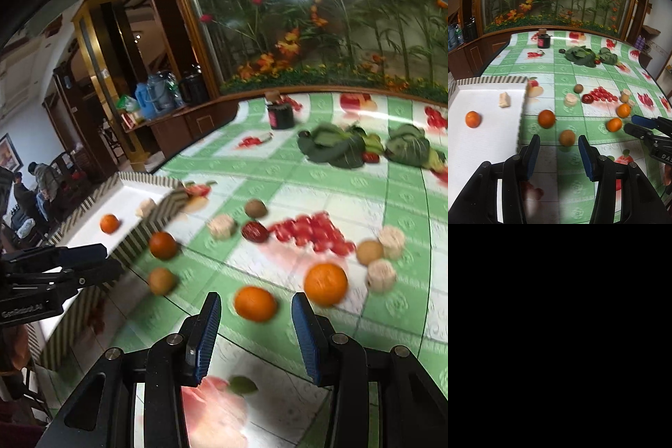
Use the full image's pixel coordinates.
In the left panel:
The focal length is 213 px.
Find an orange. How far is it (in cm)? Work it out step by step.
Location: (254, 304)
Opposite edges: (234, 294), (275, 314)
Size in pixels = √((275 − 234)² + (314 − 294)²) = 46 px
Real size ≈ 3.3 cm
Distance from the camera = focal length × real size ÷ size in pixels = 213 × 3.3 ÷ 46 = 15.3 cm
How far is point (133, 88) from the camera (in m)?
1.369
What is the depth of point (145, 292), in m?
0.204
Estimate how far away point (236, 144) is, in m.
0.412
